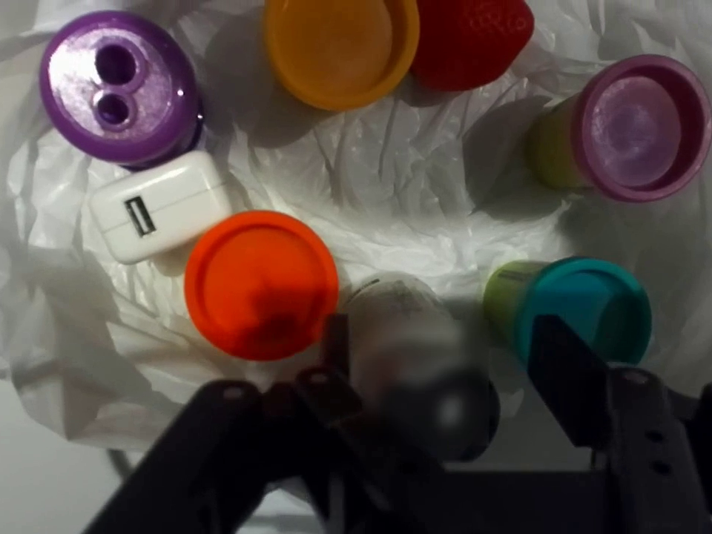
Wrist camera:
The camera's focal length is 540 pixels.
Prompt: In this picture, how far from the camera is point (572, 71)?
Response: ~23.3 centimetres

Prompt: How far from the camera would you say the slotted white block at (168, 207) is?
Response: ~18.1 centimetres

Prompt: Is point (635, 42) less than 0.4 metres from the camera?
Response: yes

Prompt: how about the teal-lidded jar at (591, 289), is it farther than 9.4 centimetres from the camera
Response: yes

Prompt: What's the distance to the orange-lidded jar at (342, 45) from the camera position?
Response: ~17.7 centimetres

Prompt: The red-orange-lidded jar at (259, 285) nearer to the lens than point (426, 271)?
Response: yes

